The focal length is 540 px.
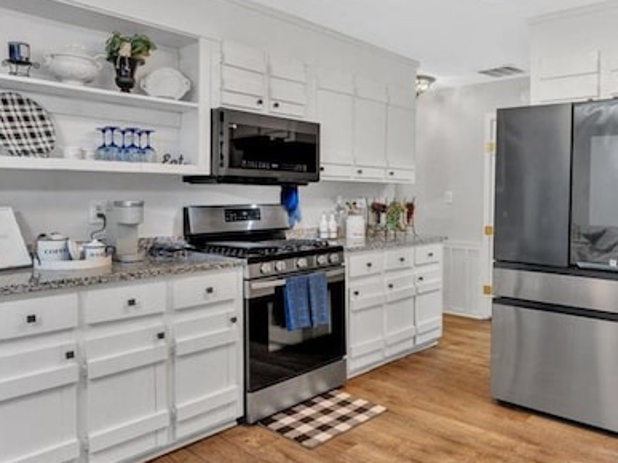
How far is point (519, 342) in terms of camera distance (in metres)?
3.11

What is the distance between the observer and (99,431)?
2.56m

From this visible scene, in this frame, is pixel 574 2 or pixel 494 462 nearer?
pixel 494 462

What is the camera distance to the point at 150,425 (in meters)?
2.72

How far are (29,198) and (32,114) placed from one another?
423 millimetres

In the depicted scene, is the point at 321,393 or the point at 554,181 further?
the point at 321,393

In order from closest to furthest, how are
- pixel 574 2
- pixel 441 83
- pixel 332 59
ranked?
1. pixel 574 2
2. pixel 332 59
3. pixel 441 83

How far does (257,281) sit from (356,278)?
90 centimetres

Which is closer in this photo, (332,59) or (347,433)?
(347,433)

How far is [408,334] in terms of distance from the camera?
4.20 meters

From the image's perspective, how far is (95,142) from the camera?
3151mm

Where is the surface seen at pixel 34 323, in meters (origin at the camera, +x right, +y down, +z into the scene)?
(-1.08, 0.36, 2.36)

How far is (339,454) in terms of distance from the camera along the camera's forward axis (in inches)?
109

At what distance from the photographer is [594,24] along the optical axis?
325 centimetres

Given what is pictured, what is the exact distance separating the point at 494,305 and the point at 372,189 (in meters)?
1.88

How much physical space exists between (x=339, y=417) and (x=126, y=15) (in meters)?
2.51

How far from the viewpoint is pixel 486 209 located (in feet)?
17.4

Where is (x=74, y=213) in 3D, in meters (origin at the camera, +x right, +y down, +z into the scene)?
(-1.23, -0.10, 3.08)

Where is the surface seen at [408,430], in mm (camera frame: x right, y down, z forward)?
(561, 1108, 2997)

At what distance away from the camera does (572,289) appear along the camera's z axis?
9.36 ft

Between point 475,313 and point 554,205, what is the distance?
9.07ft

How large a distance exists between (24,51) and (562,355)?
320 centimetres

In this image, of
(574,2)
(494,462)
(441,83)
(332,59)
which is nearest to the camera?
(494,462)
